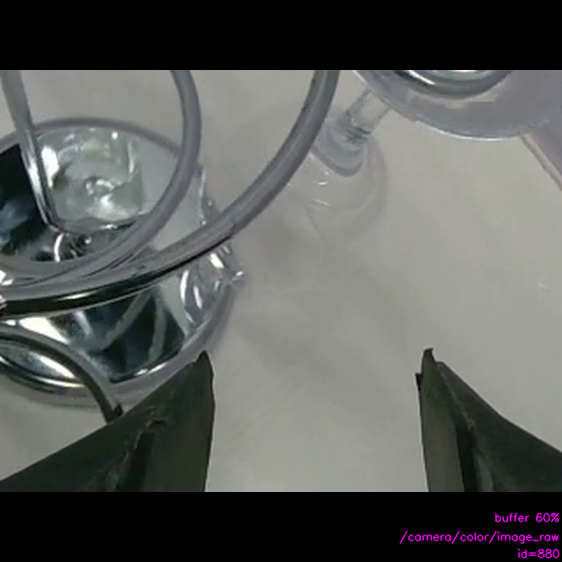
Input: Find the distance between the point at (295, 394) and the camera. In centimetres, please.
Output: The picture puts the point at (295, 394) at a depth of 36.5 centimetres.
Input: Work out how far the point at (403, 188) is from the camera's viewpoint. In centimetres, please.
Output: The camera depth at the point at (403, 188) is 40.5 centimetres.
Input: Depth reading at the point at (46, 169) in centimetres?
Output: The distance from the camera to the point at (46, 169) is 35.4 centimetres.
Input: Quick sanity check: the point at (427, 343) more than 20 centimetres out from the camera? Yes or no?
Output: Yes.
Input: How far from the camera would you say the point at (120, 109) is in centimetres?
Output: The distance between the camera and the point at (120, 109) comes out to 38.4 centimetres.
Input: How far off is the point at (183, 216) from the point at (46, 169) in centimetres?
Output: As the crow flies, the point at (46, 169) to the point at (183, 216) is 7.0 centimetres.
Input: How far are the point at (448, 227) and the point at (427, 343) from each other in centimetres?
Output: Straight-line distance, the point at (448, 227) to the point at (427, 343): 7.2 centimetres.
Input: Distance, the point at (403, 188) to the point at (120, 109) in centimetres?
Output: The distance of the point at (403, 188) from the point at (120, 109) is about 16.5 centimetres.
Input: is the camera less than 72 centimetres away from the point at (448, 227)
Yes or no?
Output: Yes.
